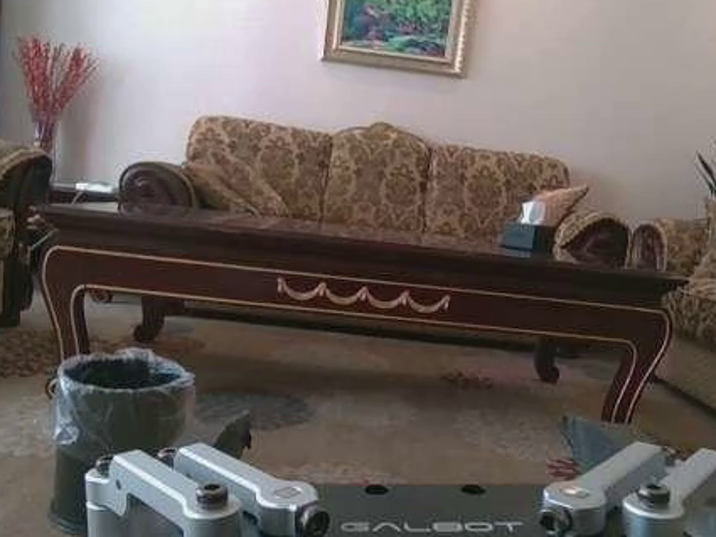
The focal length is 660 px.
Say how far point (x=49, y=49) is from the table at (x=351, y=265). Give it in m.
2.66m
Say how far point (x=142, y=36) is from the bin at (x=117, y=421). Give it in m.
3.12m
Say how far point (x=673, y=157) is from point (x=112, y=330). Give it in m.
3.14m
